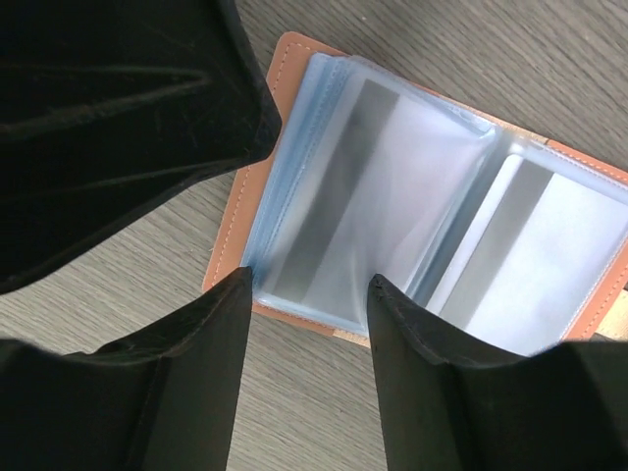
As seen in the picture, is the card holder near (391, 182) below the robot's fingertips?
No.

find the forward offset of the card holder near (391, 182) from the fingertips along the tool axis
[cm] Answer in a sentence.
Ignoring sideways offset, the card holder near (391, 182) is ahead of the fingertips along the tool axis by 2.2 cm.

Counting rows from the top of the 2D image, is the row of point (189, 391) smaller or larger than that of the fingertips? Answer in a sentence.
The row number is larger for point (189, 391).

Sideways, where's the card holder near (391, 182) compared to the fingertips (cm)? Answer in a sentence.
In the left-right direction, the card holder near (391, 182) is displaced from the claw by 3.0 cm right.

